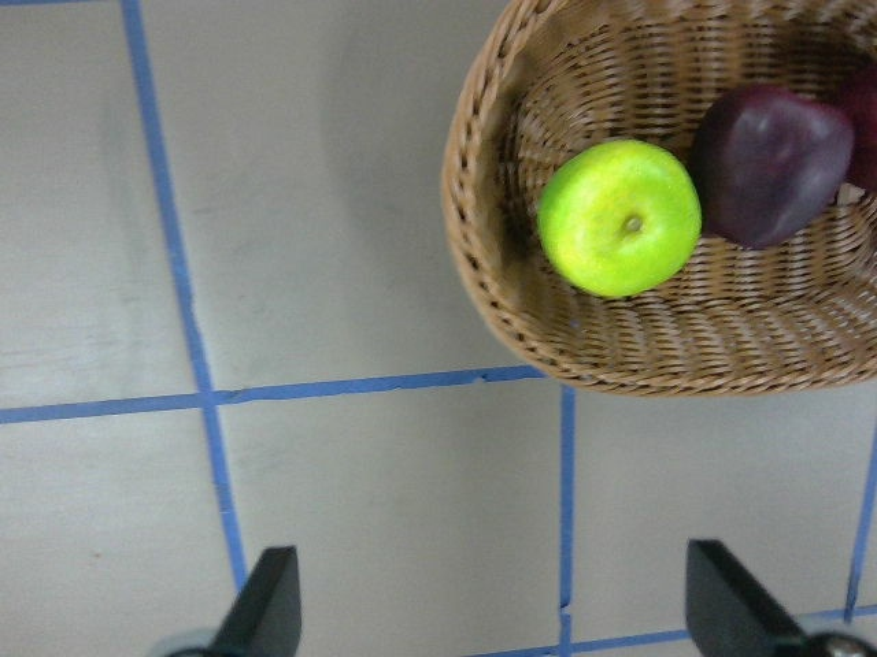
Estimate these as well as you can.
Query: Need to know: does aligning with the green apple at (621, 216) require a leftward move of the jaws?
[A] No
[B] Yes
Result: A
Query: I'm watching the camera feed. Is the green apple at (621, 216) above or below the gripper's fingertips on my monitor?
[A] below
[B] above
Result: B
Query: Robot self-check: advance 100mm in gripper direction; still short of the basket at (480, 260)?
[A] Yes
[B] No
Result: A
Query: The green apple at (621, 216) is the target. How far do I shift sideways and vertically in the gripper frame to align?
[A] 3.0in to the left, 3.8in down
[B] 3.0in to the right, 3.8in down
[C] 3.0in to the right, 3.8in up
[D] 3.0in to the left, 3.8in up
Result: C
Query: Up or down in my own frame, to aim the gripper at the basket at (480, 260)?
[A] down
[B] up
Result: B
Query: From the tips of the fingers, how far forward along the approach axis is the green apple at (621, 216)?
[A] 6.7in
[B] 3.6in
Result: A
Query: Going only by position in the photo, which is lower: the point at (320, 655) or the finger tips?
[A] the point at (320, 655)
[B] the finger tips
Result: A
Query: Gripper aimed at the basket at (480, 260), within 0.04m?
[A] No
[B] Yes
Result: A
